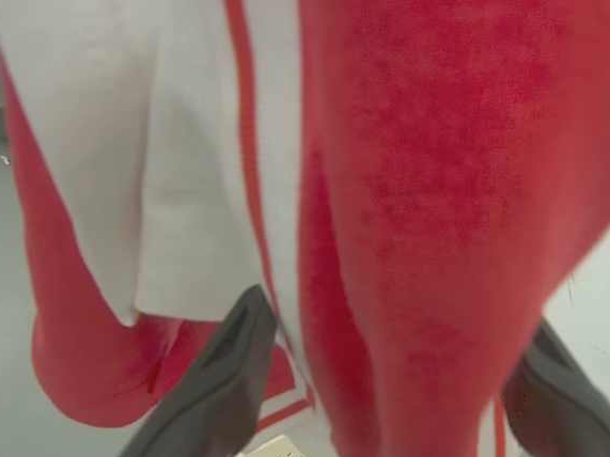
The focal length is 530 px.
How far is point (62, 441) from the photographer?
0.57 metres

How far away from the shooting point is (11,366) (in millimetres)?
629

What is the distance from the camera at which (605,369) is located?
0.59 m

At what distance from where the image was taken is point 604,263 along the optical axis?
57.3 cm

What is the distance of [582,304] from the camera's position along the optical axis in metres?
0.61

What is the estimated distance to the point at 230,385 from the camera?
0.08 m
